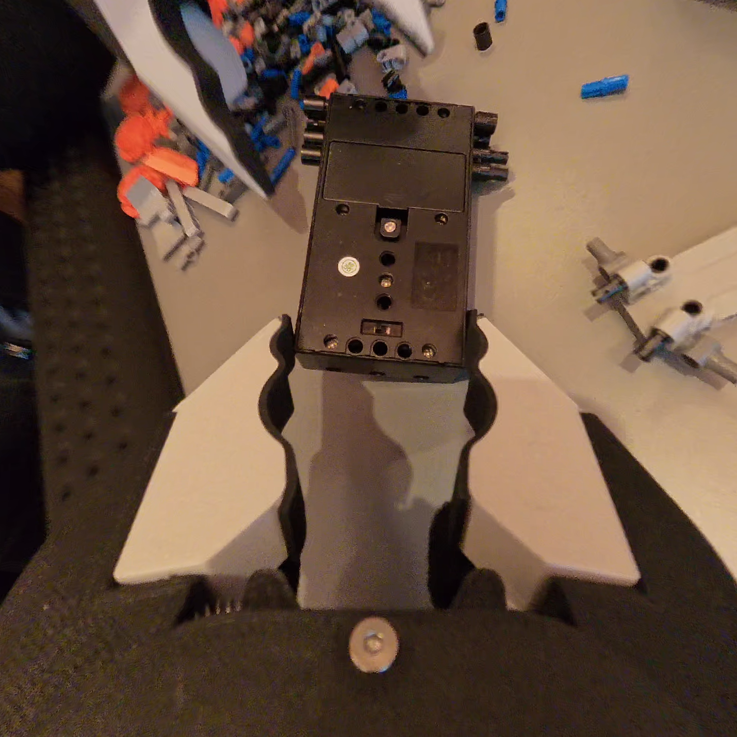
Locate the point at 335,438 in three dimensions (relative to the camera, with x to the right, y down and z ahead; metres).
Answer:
(-0.013, 0.029, 0.179)

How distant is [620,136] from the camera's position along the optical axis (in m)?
0.151

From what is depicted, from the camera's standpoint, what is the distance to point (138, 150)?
1.031 feet

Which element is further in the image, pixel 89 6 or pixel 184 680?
pixel 89 6

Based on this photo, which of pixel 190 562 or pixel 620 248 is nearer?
pixel 190 562

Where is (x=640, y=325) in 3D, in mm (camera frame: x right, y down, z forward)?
(85, -14, 126)

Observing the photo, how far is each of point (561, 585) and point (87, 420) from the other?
0.830ft

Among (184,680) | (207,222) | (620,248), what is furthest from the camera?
(207,222)

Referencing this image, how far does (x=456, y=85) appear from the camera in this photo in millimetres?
196

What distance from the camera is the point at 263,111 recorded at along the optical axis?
0.848ft

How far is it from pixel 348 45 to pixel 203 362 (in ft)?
0.652

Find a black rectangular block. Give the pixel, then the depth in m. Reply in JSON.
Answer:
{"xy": [388, 238], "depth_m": 0.144}

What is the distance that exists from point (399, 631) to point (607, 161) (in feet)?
0.564

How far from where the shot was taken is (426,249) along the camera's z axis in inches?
5.62

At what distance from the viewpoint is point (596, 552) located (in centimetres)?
6.4

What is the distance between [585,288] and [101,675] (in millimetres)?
157

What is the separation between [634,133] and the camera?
0.489 feet

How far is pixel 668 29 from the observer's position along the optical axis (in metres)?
0.153
